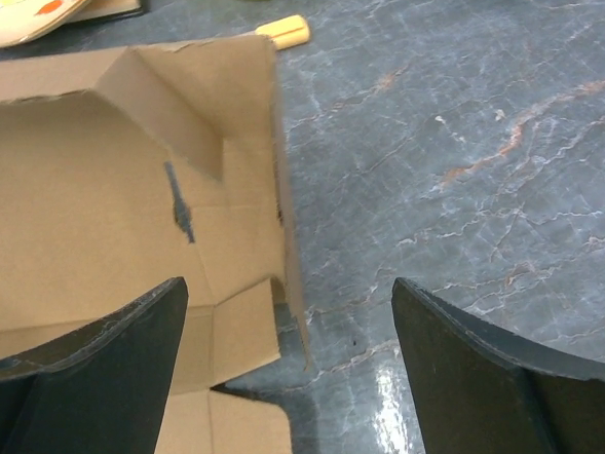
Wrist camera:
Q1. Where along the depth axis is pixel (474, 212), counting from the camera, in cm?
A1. Pixel (474, 212) sits about 30.0 cm away.

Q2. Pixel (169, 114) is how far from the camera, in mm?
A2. It's 185 mm away.

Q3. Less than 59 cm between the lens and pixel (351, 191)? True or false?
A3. true

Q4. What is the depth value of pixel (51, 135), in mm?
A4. Around 196 mm.

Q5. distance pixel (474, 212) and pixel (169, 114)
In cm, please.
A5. roughly 22.5 cm

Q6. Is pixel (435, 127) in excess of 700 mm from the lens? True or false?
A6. false

